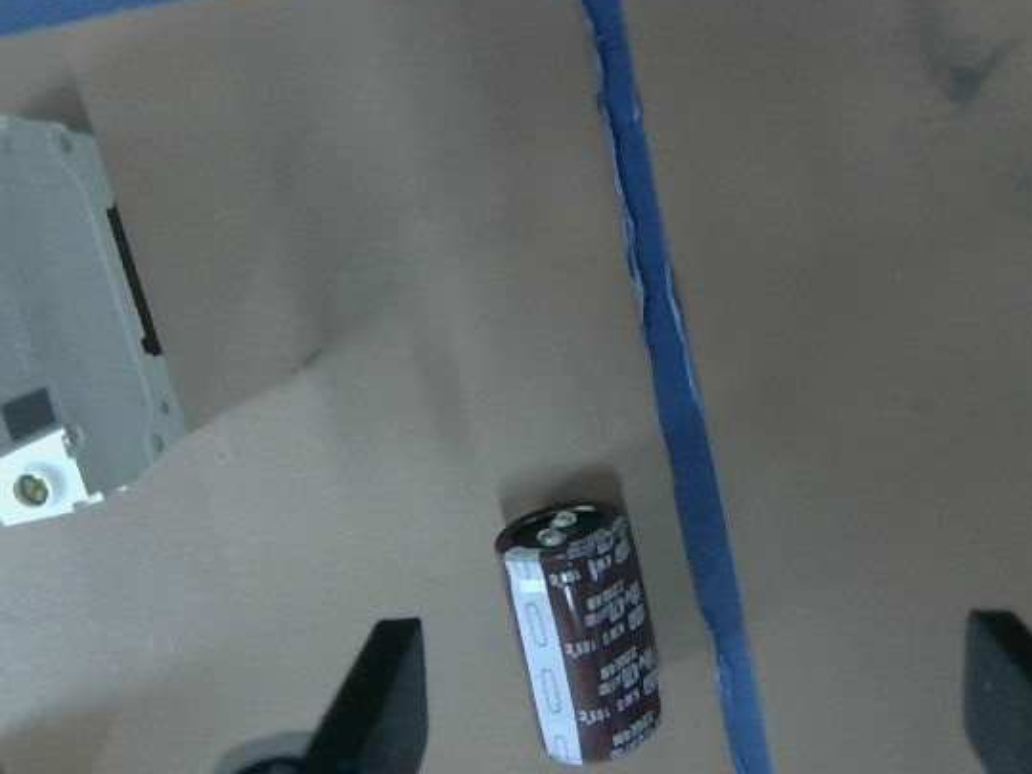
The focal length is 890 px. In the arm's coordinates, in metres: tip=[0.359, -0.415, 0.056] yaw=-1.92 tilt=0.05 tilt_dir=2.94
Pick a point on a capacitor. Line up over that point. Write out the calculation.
Capacitor: at (567, 554)
Spot straight below the gripper: (666, 516)
Gap right in the picture ≈ -0.023 m
Gap up in the picture ≈ 0.002 m
Picture right, in the arm's axes = (cos(yaw), sin(yaw)) = (cos(-1.92), sin(-1.92)) = (-0.342, -0.940)
Picture up, in the arm's axes = (-sin(yaw), cos(yaw)) = (0.940, -0.342)
Move = gap right × picture right + gap up × picture up = -0.023 × (-0.342, -0.940) + 0.002 × (0.940, -0.342) = (0.010, 0.021) m
Target = tip + move = (0.359, -0.415) + (0.010, 0.021) = (0.369, -0.394) m
Length of the move = √(0.010² + 0.021²) = 0.023 m
Lined up before the move (within 0.02 m)? 0.023 ≥ 0.02, so no
